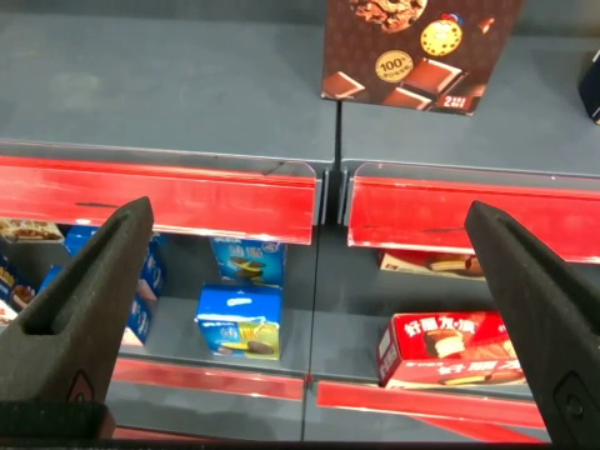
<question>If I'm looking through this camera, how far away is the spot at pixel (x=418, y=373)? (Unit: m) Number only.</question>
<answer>0.496</answer>
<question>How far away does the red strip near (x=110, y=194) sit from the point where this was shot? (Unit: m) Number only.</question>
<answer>0.234</answer>
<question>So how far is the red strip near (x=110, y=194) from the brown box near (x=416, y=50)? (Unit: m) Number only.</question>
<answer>0.189</answer>
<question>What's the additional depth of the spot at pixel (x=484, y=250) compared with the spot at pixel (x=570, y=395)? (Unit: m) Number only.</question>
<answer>0.036</answer>
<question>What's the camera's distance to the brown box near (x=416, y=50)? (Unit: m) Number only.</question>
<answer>0.218</answer>
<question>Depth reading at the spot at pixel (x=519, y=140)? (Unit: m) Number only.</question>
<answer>0.233</answer>
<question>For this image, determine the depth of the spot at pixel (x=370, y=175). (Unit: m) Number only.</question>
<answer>0.223</answer>
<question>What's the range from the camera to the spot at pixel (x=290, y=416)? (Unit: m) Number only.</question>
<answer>0.653</answer>
